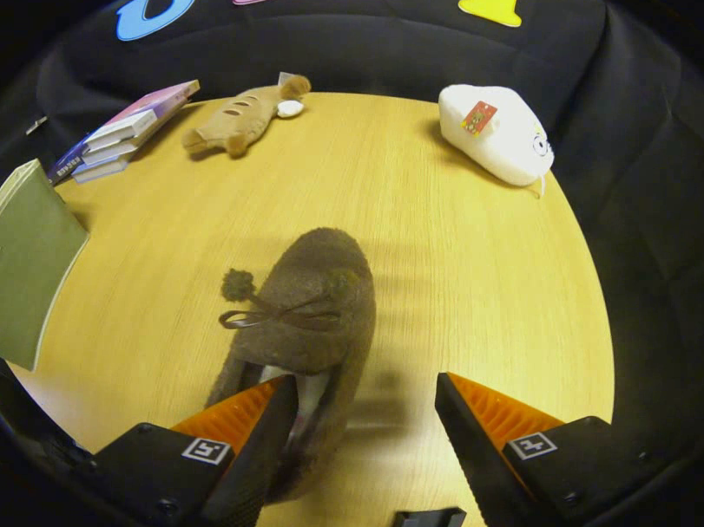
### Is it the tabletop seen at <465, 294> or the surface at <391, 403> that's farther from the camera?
the tabletop seen at <465, 294>

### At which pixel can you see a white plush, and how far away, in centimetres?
<495, 134>, 29cm

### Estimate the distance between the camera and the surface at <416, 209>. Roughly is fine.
31cm

